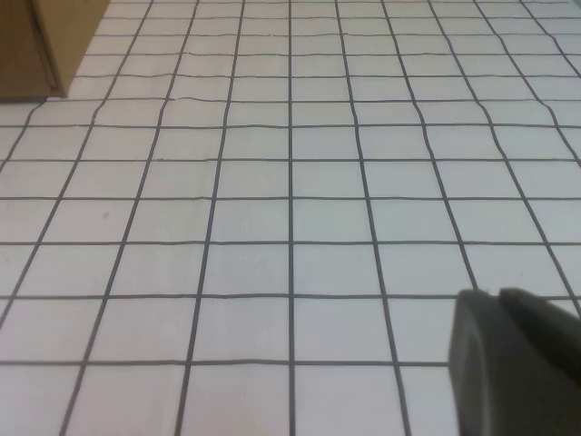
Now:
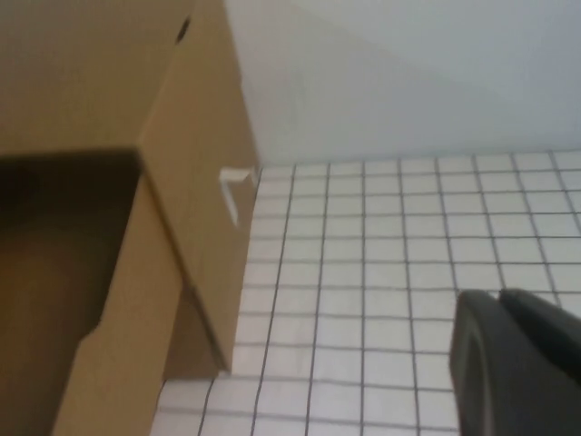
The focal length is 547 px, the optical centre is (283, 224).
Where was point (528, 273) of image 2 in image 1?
[419, 24]
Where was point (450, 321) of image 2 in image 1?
[334, 55]
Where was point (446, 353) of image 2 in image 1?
[327, 77]
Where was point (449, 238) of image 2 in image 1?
[337, 3]
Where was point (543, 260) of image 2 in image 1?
[434, 15]
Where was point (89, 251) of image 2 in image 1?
out of view
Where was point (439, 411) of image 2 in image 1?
[316, 115]
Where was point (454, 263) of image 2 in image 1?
[341, 19]
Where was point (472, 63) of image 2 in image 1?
out of view
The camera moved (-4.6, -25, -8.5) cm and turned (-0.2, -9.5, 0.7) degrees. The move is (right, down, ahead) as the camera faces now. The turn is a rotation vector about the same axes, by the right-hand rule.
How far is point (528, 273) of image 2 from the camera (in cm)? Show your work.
In image 1: (419, 24)
Lens distortion: small
Without the rotation = (419, 24) rotated by (0.2, 9.5, -0.7) degrees = (518, 8)
Parallax in y = 8 − 273 = -265 px
Pixels from centre = 8 − 224 = -216 px
Depth = (focal length × move down − pixels from centre × move ahead) / parallax = (547 × (-25) − (-216) × (-8.5)) / (-265) = (-13675 − 1836) / (-265) = -15511 / (-265) = 58.5 cm
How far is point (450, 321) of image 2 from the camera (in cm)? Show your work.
In image 1: (334, 55)
Lens distortion: small
Without the rotation = (334, 55) rotated by (0.2, 9.5, -0.7) degrees = (426, 47)
Parallax in y = 47 − 321 = -274 px
Pixels from centre = 47 − 224 = -177 px
Depth = (focal length × move down − pixels from centre × move ahead) / parallax = (547 × (-25) − (-177) × (-8.5)) / (-274) = (-13675 − 1504.5) / (-274) = -15179.5 / (-274) = 55.4 cm
